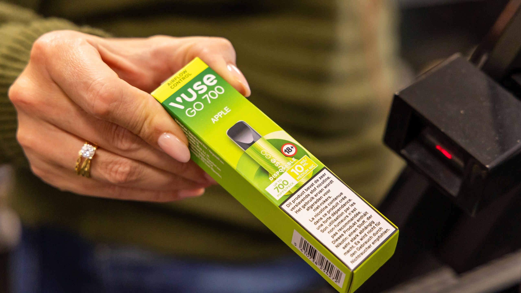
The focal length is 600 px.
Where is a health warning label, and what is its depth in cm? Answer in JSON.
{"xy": [338, 218], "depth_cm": 24.7}
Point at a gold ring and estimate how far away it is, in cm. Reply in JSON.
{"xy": [87, 157], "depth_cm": 30.4}
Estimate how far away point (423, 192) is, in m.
0.304
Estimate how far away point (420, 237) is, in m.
0.318
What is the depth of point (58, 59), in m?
0.285
